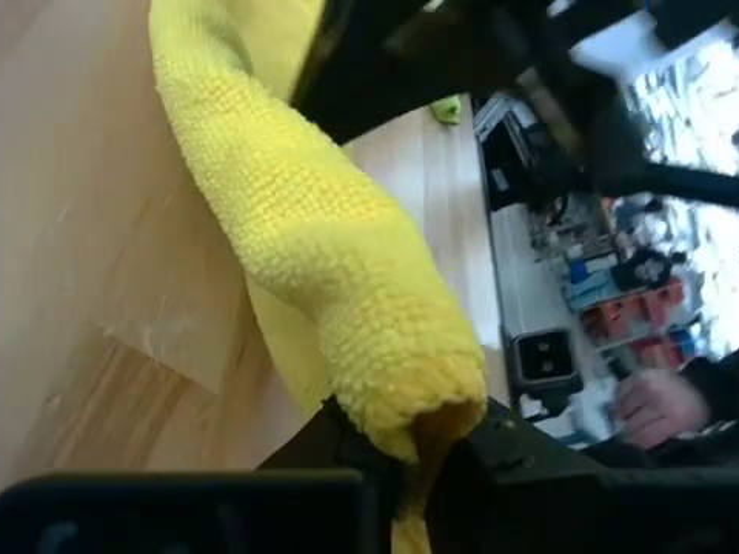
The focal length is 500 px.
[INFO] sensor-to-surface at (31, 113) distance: 111 mm
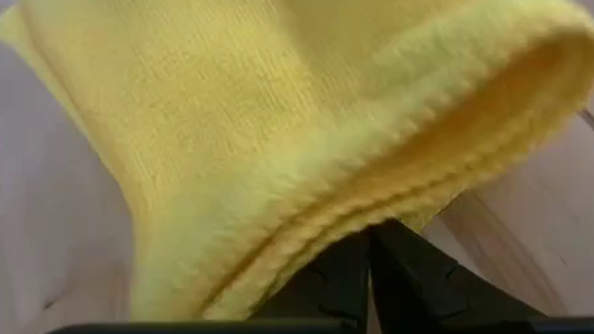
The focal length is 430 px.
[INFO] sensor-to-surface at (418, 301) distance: 68 mm
